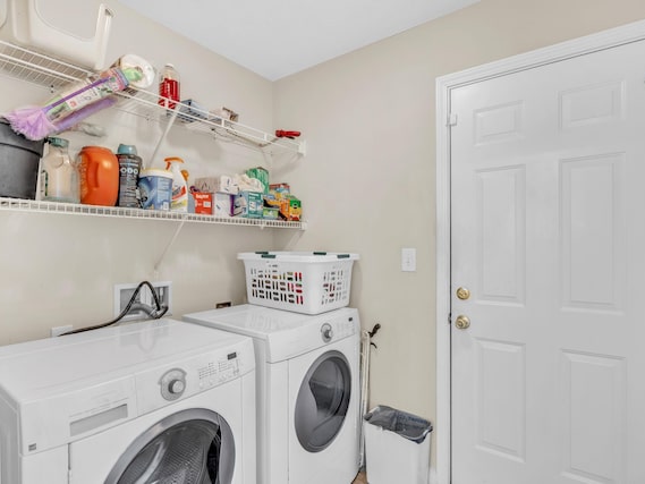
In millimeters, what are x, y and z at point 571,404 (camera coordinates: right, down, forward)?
(1070, 695, 1483)

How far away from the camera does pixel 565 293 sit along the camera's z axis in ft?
4.91

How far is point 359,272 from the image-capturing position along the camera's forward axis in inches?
83.1

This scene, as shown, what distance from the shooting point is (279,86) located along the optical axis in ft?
8.32

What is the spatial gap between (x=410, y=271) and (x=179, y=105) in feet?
4.67

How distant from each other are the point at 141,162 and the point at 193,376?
0.99 metres

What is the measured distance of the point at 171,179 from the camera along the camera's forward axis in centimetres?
162

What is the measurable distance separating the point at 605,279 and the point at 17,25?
7.79 feet

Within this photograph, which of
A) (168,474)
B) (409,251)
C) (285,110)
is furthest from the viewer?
(285,110)

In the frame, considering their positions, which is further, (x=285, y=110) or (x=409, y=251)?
(x=285, y=110)

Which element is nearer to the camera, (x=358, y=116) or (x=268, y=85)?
(x=358, y=116)

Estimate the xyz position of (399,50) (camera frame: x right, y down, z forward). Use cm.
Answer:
(43, -107, 197)

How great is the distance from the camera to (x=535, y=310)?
1560mm

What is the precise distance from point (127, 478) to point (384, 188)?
166 cm

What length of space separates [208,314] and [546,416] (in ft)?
5.51

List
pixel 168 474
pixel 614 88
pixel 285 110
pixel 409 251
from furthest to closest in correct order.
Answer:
pixel 285 110, pixel 409 251, pixel 614 88, pixel 168 474

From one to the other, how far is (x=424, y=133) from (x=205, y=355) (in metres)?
1.49

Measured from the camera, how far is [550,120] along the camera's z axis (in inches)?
59.9

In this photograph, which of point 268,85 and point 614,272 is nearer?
point 614,272

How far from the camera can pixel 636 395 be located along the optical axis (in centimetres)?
135

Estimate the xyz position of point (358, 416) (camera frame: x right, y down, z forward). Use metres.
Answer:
(0.21, 0.98, 1.98)

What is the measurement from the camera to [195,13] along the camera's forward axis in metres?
1.82

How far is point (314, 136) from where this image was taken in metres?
2.34
